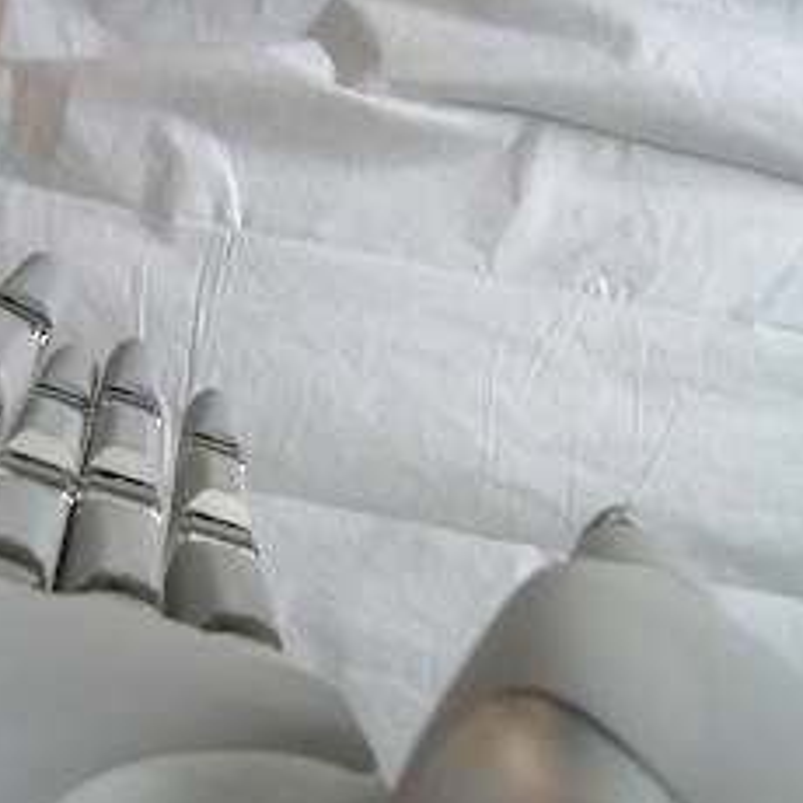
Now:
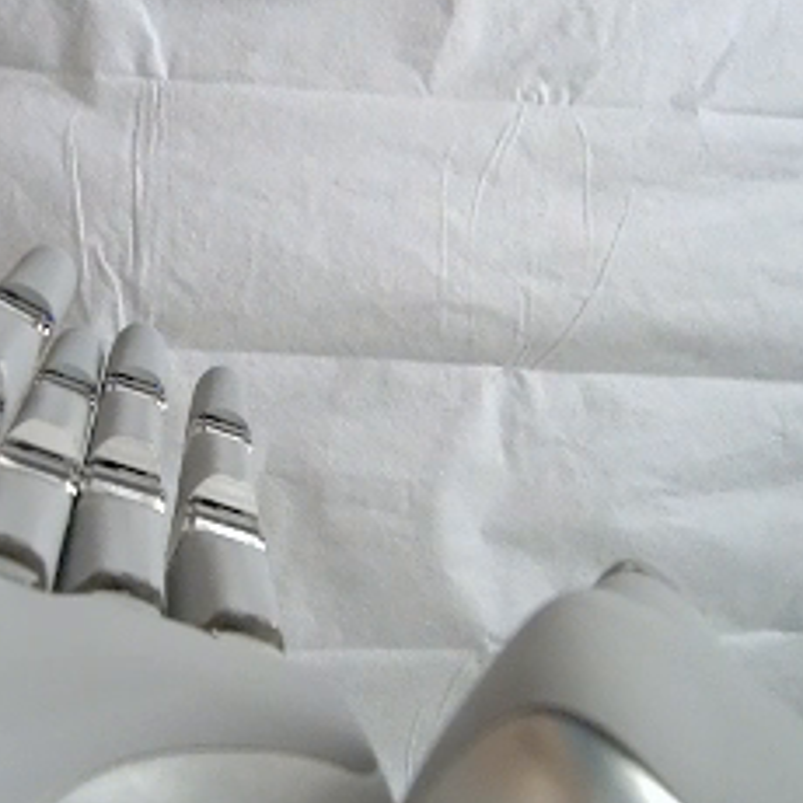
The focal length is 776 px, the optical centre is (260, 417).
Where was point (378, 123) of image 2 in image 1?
[439, 295]
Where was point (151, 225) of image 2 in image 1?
[209, 361]
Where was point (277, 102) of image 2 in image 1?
[343, 263]
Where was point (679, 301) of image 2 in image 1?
[725, 508]
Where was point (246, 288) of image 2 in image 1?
[292, 434]
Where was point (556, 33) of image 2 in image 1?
[618, 233]
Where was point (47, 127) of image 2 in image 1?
[123, 257]
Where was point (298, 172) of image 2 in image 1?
[356, 331]
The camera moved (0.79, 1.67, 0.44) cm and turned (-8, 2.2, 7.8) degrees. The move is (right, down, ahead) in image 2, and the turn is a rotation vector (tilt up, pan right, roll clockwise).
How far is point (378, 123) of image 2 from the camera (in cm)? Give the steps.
In image 1: (439, 295)
Lens distortion: small, but non-square pixels can throw off triangulation
Depth by eye ≈ 58.0 cm
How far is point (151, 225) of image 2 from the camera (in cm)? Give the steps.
In image 1: (209, 361)
Lens distortion: small, but non-square pixels can throw off triangulation
Depth by eye ≈ 54.7 cm
